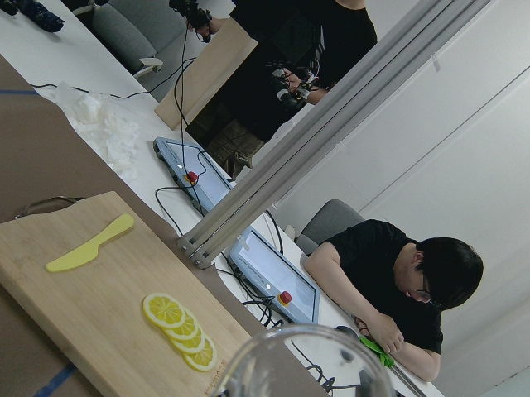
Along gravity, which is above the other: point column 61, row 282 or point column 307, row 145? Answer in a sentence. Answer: The one that's higher is point column 307, row 145.
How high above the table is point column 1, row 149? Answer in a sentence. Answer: Measured up from the table, point column 1, row 149 is at 0.0 centimeters.
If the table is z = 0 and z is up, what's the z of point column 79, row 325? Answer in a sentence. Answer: Measured up from the table, point column 79, row 325 is at 1.7 centimeters.
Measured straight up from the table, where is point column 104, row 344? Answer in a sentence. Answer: Measured up from the table, point column 104, row 344 is at 1.7 centimeters.
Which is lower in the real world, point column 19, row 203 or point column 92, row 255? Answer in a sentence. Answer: The one that's lower is point column 19, row 203.
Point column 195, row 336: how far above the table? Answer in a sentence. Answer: Point column 195, row 336 is 2.3 centimeters above the table.
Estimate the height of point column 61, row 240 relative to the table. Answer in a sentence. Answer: Point column 61, row 240 is 1.9 centimeters above the table.
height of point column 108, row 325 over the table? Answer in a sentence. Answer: Measured up from the table, point column 108, row 325 is at 1.6 centimeters.
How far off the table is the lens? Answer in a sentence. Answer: The lens's height over the table is 37.9 centimeters.
